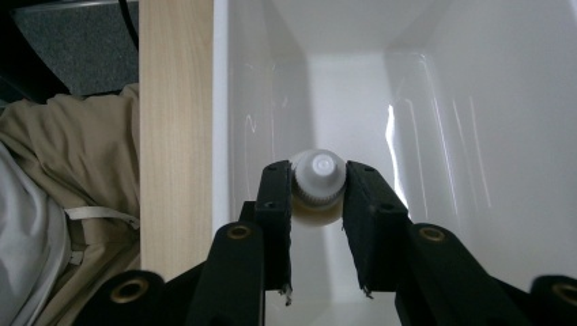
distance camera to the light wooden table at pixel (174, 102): 11 inches.
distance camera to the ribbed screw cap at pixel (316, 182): 4 inches.
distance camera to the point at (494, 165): 8 inches.
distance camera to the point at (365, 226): 3 inches.
